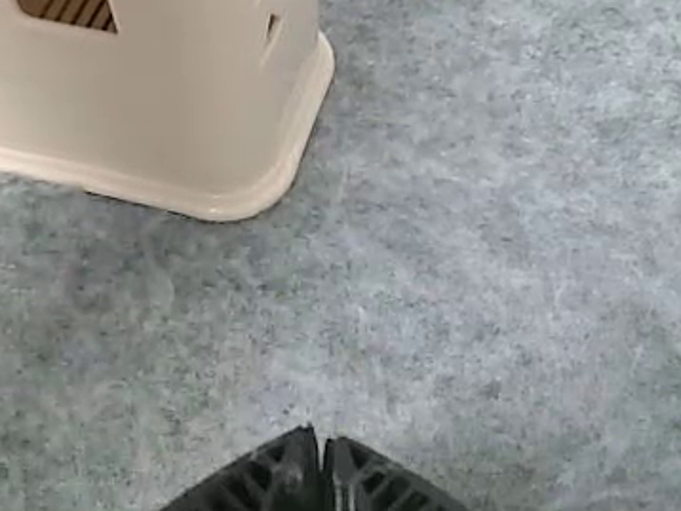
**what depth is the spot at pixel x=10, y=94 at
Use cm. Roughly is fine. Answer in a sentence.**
The spot at pixel x=10, y=94 sits 20 cm from the camera.

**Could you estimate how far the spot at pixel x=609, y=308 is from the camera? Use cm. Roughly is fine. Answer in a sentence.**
The depth of the spot at pixel x=609, y=308 is 20 cm.

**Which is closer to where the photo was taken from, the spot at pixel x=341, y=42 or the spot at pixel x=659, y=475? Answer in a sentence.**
Of the two, the spot at pixel x=341, y=42 and the spot at pixel x=659, y=475, the one nearest the camera is the spot at pixel x=659, y=475.

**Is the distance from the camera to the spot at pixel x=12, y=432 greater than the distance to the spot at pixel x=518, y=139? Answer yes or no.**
No

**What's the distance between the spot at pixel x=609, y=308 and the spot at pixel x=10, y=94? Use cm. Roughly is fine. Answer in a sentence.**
The spot at pixel x=10, y=94 lies at a distance from the spot at pixel x=609, y=308 of about 14 cm.

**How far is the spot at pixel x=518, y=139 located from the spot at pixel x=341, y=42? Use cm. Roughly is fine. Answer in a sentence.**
The direct distance between the spot at pixel x=518, y=139 and the spot at pixel x=341, y=42 works out to 6 cm.

